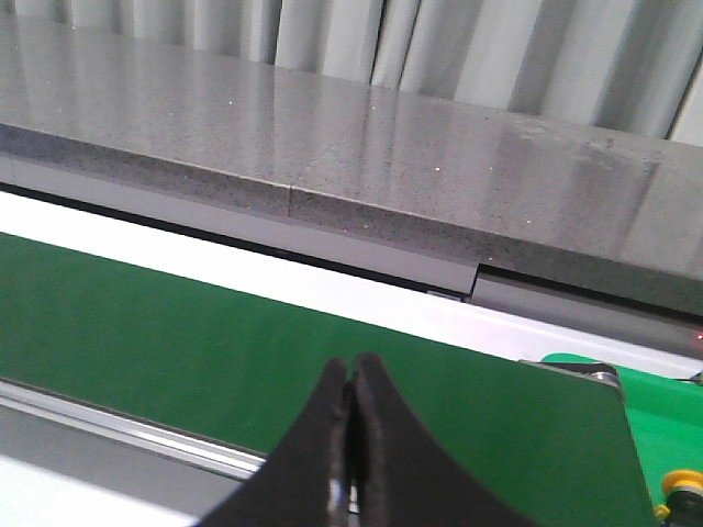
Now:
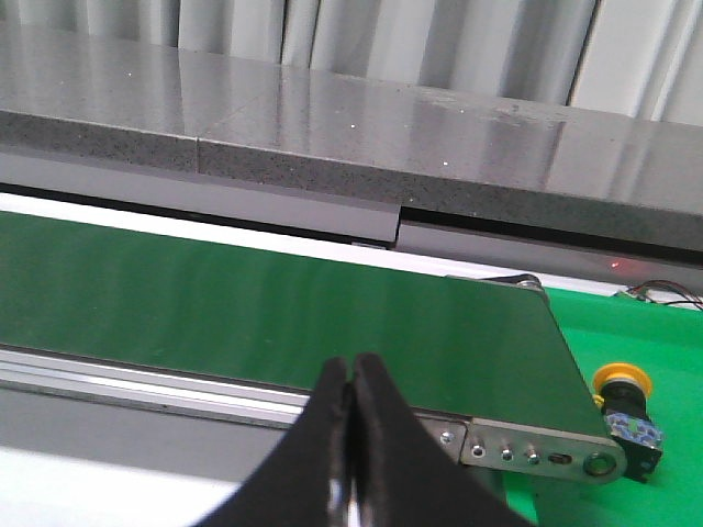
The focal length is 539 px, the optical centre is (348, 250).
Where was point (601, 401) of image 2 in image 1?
[666, 511]
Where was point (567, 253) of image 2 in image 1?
[651, 323]
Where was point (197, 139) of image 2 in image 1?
[290, 187]
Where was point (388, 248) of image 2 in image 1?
[463, 300]
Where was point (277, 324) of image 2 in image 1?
hidden
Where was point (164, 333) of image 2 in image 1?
[254, 410]
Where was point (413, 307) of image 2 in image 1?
[484, 398]
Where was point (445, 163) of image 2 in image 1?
[528, 220]
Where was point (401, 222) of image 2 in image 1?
[479, 275]
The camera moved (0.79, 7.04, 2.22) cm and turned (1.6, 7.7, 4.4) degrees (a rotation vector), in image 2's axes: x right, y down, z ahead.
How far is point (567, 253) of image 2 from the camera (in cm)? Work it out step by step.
Same point in image 1: (651, 323)
Lens distortion: small
With the camera's turn undone = (651, 323) rotated by (-1.6, -7.7, -4.4) degrees = (568, 314)
Disparity in y = 314 - 253 = 61 px
Pixels from centre = 314 - 250 = 64 px
Depth = (focal length * move down - pixels from centre * move ahead) / disparity = (539 * 7.04 - 64 * 2.22) / 61 = (3794.56 - 142.08) / 61 = 3652.48 / 61 = 59.9 cm
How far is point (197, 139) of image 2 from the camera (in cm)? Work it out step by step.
Same point in image 1: (290, 187)
Lens distortion: small
With the camera's turn undone = (290, 187) rotated by (-1.6, -7.7, -4.4) degrees = (211, 208)
Disparity in y = 208 - 139 = 69 px
Pixels from centre = 208 - 250 = -42 px
Depth = (focal length * move down - pixels from centre * move ahead) / disparity = (539 * 7.04 - (-42) * 2.22) / 69 = (3794.56 - (-93.24)) / 69 = 3887.8 / 69 = 56.3 cm
